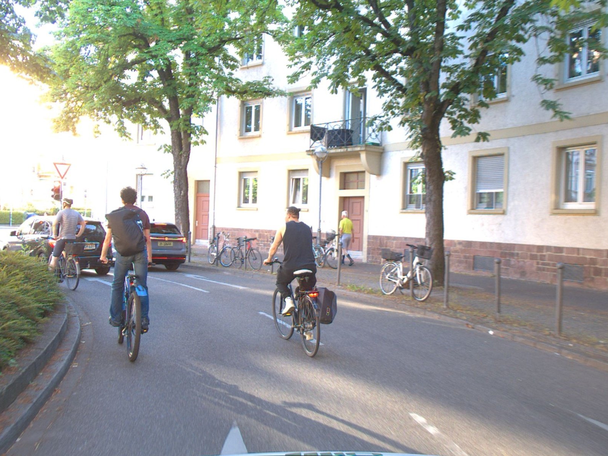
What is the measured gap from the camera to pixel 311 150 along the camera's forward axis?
2317cm

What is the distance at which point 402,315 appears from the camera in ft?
35.8

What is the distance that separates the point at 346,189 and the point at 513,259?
7.79m

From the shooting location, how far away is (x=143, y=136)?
103 feet

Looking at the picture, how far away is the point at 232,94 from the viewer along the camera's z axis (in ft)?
76.1

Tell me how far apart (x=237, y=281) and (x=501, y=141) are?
8.33m

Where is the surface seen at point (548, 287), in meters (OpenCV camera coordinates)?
(5.91, 1.36, 14.89)

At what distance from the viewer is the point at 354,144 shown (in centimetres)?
2392

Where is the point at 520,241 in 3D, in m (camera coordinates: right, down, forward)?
(5.92, 0.35, 16.80)

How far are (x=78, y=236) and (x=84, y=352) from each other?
22.9 ft

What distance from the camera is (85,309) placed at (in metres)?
10.6

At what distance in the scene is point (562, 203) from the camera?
621 inches

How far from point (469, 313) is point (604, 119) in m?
6.70

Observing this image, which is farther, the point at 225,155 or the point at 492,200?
the point at 225,155

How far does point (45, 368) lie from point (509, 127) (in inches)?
571

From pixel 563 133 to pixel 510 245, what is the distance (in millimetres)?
3230

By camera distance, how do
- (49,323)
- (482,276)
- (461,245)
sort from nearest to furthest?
1. (49,323)
2. (482,276)
3. (461,245)

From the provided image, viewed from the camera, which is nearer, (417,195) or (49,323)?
(49,323)

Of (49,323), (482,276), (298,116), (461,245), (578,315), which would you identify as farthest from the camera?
(298,116)

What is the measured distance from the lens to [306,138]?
2482 cm

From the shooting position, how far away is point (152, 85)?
25348 millimetres

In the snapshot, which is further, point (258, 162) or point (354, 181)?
point (258, 162)

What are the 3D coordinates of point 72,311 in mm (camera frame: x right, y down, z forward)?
(-3658, 1247, 9674)
